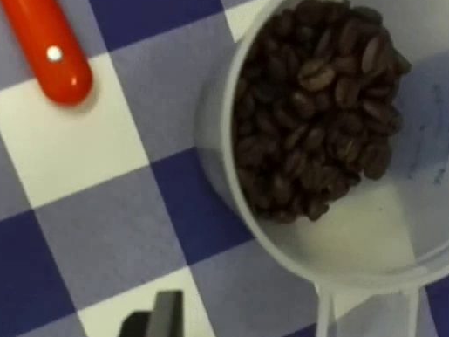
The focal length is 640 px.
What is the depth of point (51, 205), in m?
0.230
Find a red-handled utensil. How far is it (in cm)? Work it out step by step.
Pixel: (37, 28)
Opposite edges: (10, 25), (58, 1)
Size in pixels = √((58 - 10)² + (25 - 1)²) = 54 px
Real size ≈ 1.8 cm
Distance from the camera = focal length · real size / size in pixels = 640 · 1.8 / 54 = 21.3 cm
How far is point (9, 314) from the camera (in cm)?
23.4
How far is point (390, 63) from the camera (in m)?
0.219
